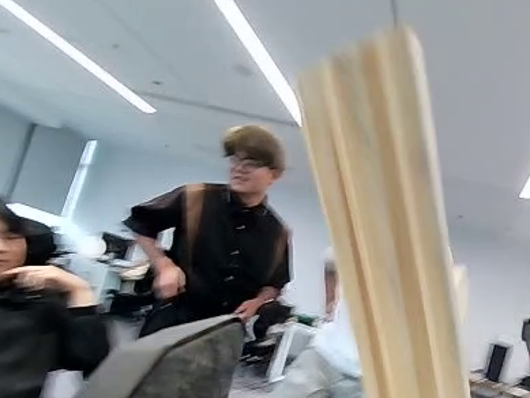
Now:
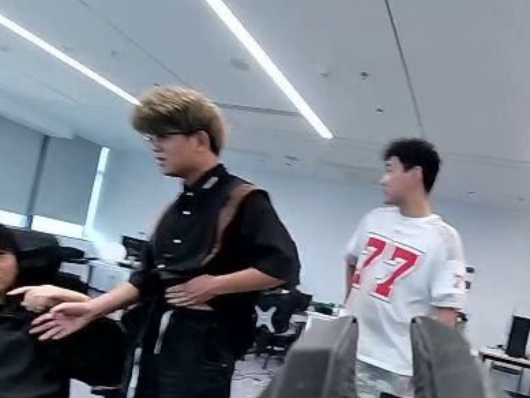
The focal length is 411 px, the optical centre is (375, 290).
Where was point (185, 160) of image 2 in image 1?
moved
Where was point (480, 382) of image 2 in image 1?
on the gripper
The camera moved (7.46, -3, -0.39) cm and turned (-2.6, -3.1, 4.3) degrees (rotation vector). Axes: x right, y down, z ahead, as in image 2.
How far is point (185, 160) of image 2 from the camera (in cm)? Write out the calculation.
Match in image 1: it moved, so can't triangulate
Depth by eye ≈ 120.8 cm
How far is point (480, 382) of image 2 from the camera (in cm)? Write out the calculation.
Match in image 1: it moves with the camera, so can't triangulate
Depth by eye ≈ 6.7 cm
